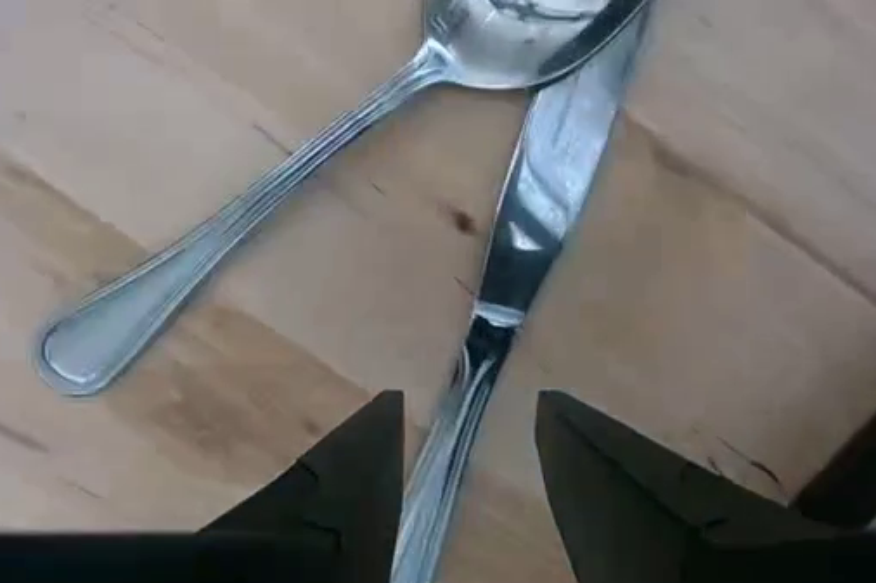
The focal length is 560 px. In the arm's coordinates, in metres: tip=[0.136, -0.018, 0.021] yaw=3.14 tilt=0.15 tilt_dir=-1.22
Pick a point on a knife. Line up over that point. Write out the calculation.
Knife: at (573, 109)
Where the gripper would land: (465, 362)
Error right in the picture ~ 0.023 m
Error up in the picture ~ 0.060 m
Picture right, in the arm's axes = (cos(yaw), sin(yaw)) = (cos(3.14), sin(3.14)) = (-1.000, 0.002)
Picture up, in the arm's axes = (-sin(yaw), cos(yaw)) = (-0.002, -1.000)
Move = error right * picture right + error up * picture up = 0.023 * (-1.000, 0.002) + 0.060 * (-0.002, -1.000) = (-0.023, -0.060) m
Target = tip + move = (0.136, -0.018) + (-0.023, -0.060) = (0.113, -0.078) m
Length of the move = sqrt((-0.023)**2 + (-0.060)**2) = 0.064 m
Lined up already (within 0.02 m)? 0.064 >= 0.02, so no
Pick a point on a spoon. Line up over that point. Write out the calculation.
Spoon: at (504, 44)
Where the gripper would land: (465, 362)
Error right in the picture ~ 0.007 m
Error up in the picture ~ 0.074 m
Picture right, in the arm's axes = (cos(yaw), sin(yaw)) = (cos(3.14), sin(3.14)) = (-1.000, 0.002)
Picture up, in the arm's axes = (-sin(yaw), cos(yaw)) = (-0.002, -1.000)
Move = error right * picture right + error up * picture up = 0.007 * (-1.000, 0.002) + 0.074 * (-0.002, -1.000) = (-0.007, -0.074) m
Target = tip + move = (0.136, -0.018) + (-0.007, -0.074) = (0.129, -0.092) m
Length of the move = sqrt((-0.007)**2 + (-0.074)**2) = 0.074 m
Lined up already (within 0.02 m)? 0.074 >= 0.02, so no
